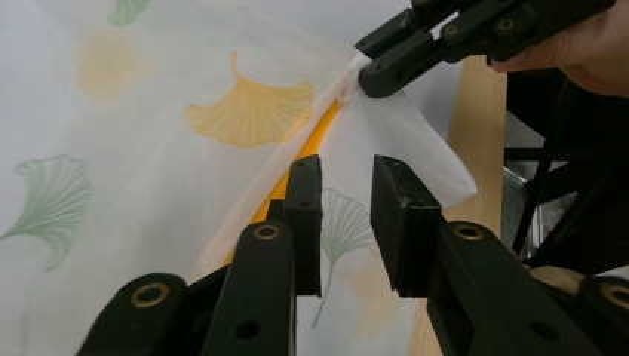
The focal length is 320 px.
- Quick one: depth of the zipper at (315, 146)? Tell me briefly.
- Approximately 18.9 cm.
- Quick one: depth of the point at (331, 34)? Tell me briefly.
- Approximately 24.7 cm.
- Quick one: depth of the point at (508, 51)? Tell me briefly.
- Approximately 14.9 cm.
